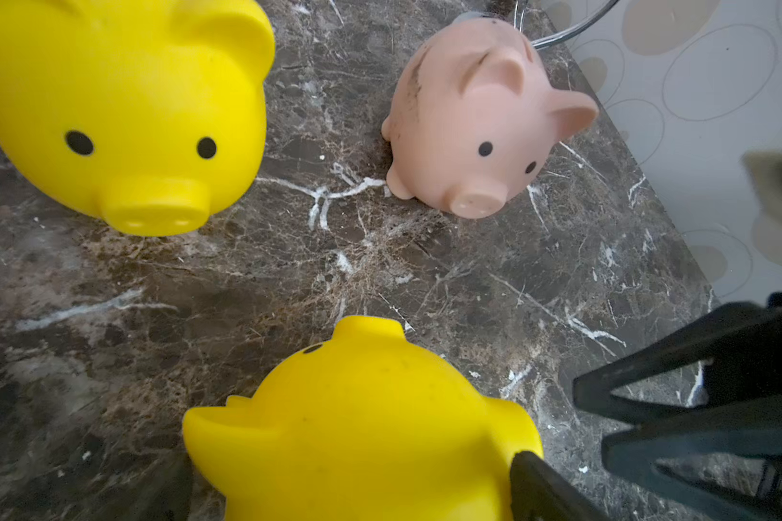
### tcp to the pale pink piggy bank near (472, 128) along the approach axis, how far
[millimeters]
136 millimeters.

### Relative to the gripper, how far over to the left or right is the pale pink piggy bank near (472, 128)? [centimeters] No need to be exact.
Right: 7 centimeters.

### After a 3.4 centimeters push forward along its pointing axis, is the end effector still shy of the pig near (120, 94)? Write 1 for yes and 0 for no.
1

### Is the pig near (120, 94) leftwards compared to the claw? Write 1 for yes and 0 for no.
1

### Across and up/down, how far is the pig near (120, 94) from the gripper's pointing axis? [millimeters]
Left: 69 millimeters and up: 93 millimeters.

